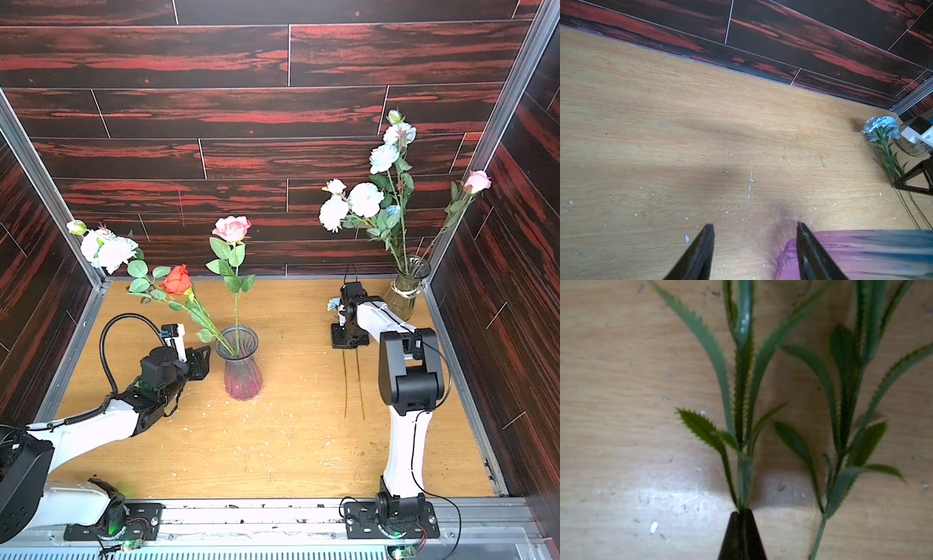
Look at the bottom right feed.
Query: What's the camera depth reading for the spot at <598, 536> (inches)?
Result: 4.3 inches
Query: Tell me the distance from the viewpoint to the spot at <757, 517>. I need it in inches.
Result: 4.1 inches
Query: How far from the spot at <682, 537> is the spot at <620, 506> (inches)?
Result: 1.6 inches
Query: Okay, the spot at <682, 537> versus the spot at <819, 363>: which one's closer to the camera?
Result: the spot at <819, 363>
Query: The spot at <620, 506> — depth (inches)?
Result: 4.1 inches
